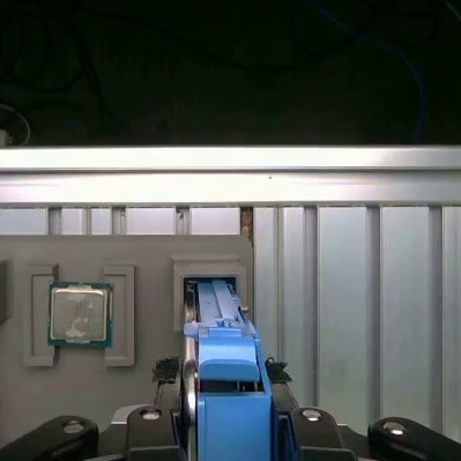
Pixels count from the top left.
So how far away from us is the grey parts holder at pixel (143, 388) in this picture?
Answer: 27.3 centimeters
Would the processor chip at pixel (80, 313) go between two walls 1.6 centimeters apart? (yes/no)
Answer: no
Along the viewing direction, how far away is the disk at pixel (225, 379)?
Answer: 13.5 centimeters
